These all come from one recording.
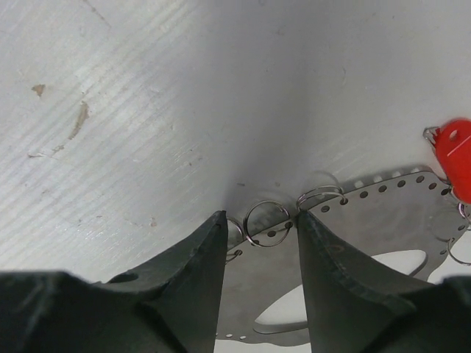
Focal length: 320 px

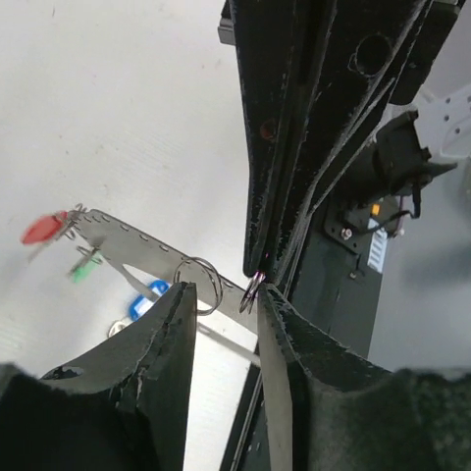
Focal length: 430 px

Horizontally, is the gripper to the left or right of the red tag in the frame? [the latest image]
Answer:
right
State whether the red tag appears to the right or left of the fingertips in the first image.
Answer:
right
